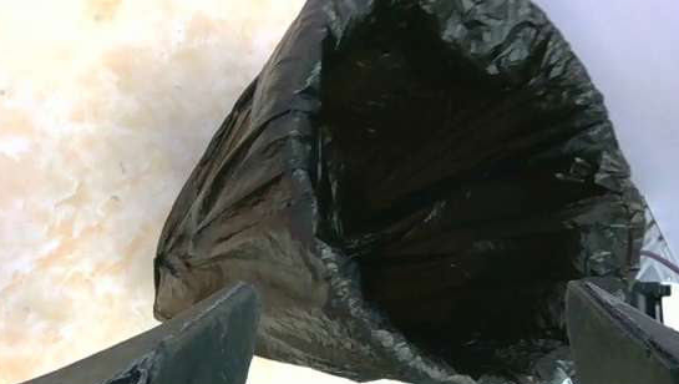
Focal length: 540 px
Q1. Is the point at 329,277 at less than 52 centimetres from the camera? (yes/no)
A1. yes

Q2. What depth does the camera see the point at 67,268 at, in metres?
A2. 0.430 metres

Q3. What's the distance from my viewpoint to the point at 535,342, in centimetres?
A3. 29.1 centimetres

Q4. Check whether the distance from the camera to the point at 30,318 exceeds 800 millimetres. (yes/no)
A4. no

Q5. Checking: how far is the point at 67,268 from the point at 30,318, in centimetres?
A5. 4.2 centimetres

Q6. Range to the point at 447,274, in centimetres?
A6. 42.0 centimetres

